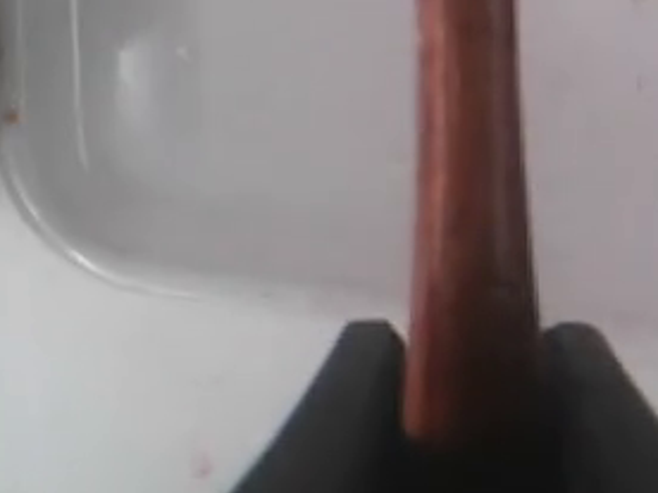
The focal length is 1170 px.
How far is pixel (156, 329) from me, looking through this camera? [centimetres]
The depth of pixel (156, 329) is 26.3 cm.

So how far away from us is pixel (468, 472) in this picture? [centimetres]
The distance from the camera to pixel (468, 472) is 10.1 cm.

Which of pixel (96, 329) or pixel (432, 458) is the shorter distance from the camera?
When pixel (96, 329) and pixel (432, 458) are compared by distance to the camera, the closer is pixel (432, 458).

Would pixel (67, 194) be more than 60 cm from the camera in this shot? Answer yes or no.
No

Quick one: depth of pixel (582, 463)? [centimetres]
The range from the camera to pixel (582, 463) is 9.0 cm.

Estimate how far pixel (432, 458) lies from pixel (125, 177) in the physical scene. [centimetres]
The Euclidean distance from pixel (125, 177) to pixel (432, 458) measures 16.0 cm.

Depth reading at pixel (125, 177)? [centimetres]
The camera is separated from pixel (125, 177) by 24.9 cm.

